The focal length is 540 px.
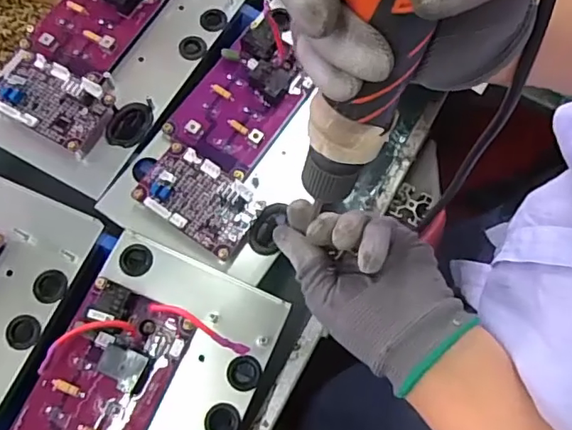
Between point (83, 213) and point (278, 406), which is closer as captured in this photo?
point (83, 213)

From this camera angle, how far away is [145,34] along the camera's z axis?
1.624 ft

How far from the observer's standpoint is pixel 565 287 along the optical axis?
0.973 ft

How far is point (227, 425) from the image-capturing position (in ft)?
1.341

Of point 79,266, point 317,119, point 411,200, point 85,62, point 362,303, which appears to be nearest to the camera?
point 317,119

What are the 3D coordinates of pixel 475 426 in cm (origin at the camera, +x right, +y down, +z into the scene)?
(10.3, 11.4, 29.5)

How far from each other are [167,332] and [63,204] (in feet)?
0.442

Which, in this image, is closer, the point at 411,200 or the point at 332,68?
the point at 332,68

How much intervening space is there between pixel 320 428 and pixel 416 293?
35.34 inches

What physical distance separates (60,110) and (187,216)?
0.144 meters

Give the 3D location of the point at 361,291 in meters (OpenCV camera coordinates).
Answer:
(0.046, 0.046, 0.326)

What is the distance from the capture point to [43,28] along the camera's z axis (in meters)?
0.481

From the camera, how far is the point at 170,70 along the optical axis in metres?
0.492

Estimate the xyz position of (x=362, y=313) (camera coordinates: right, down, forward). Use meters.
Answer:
(0.045, 0.058, 0.319)

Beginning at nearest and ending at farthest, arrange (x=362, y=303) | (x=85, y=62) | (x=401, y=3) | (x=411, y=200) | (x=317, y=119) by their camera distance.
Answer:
(x=401, y=3)
(x=317, y=119)
(x=362, y=303)
(x=85, y=62)
(x=411, y=200)

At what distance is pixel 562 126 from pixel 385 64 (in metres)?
0.264

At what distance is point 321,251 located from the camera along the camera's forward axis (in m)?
0.350

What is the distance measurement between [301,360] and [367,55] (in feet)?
1.224

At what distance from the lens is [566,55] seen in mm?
282

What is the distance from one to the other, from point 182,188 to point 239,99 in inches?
3.87

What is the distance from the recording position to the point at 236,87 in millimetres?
475

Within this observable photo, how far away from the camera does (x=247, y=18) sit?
52.8 centimetres

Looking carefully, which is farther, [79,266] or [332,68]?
[79,266]
